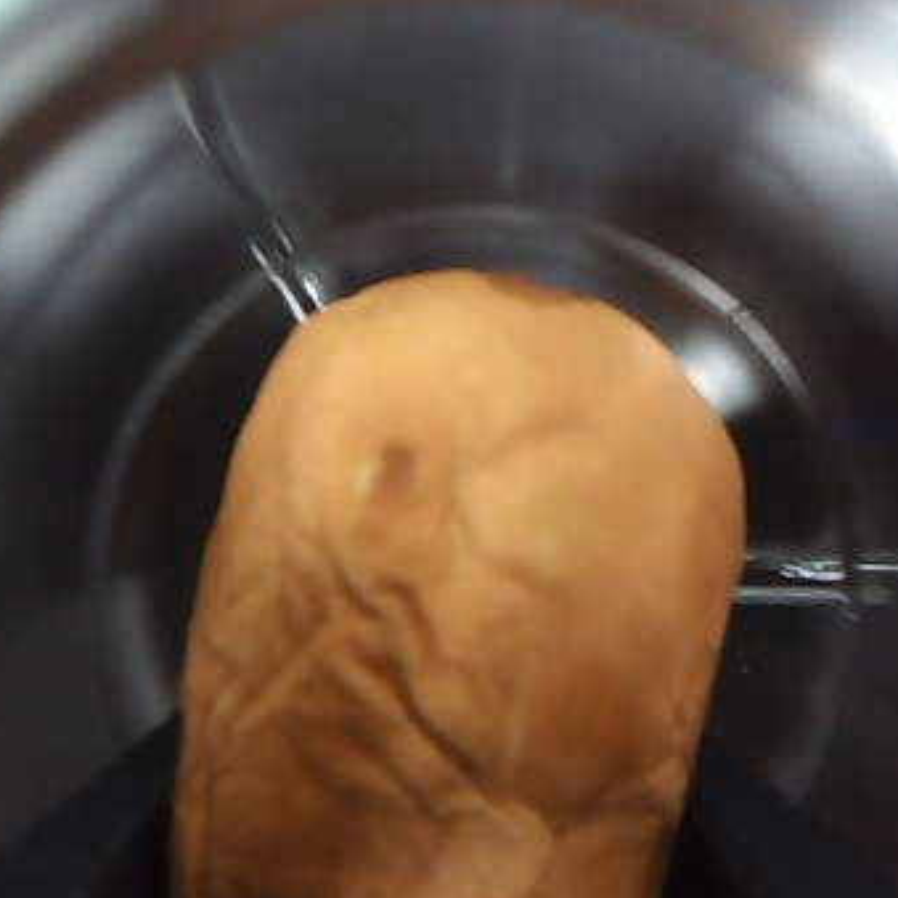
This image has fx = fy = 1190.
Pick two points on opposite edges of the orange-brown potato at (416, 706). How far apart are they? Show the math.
Physical size: about 4.1 cm
Edge pixels: (187, 653), (693, 771)
Size in the image = sqrt((693 - 187)^2 + (771 - 653)^2) = 520 px
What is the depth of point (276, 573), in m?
0.090
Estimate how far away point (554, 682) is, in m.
0.086
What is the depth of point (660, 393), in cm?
9.5
